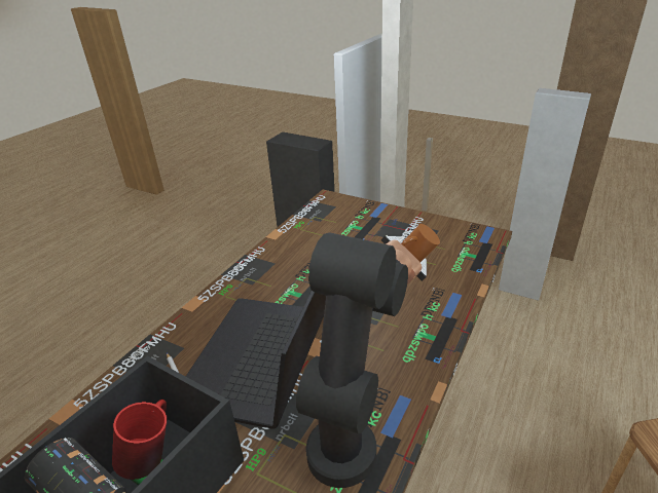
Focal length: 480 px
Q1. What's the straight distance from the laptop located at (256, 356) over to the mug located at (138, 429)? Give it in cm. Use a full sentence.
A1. The distance of the laptop located at (256, 356) from the mug located at (138, 429) is about 29.9 centimetres.

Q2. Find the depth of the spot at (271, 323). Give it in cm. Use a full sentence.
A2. The distance from the camera to the spot at (271, 323) comes out to 119.2 centimetres.

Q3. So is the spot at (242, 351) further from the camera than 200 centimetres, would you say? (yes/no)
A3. no

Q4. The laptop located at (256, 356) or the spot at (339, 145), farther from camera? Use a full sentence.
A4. Given the laptop located at (256, 356) and the spot at (339, 145), the farther one from the lens is the spot at (339, 145).

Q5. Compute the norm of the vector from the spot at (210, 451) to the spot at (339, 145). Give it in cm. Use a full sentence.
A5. The segment joining the spot at (210, 451) and the spot at (339, 145) has a length of 128.5 centimetres.

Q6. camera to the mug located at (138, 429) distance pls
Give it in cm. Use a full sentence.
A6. The camera sees the mug located at (138, 429) at a depth of 86.5 centimetres.

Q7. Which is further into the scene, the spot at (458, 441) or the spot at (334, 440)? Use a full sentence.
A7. Checking the spot at (458, 441) against the spot at (334, 440), the farther from the camera turns out to be the spot at (458, 441).

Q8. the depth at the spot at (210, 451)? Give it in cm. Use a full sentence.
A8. The spot at (210, 451) appears at a camera distance of 80.5 centimetres.

